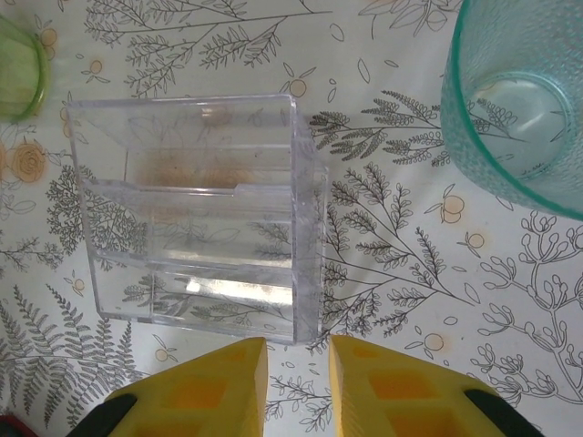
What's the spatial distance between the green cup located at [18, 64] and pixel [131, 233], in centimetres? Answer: ~12.0cm
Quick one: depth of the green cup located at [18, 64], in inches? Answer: ~8.2in
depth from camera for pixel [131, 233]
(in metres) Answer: ~0.220m
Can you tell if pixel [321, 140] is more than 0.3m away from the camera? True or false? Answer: false
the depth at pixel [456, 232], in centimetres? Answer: ~17.3cm
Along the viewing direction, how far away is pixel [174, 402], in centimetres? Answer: ~6.7cm
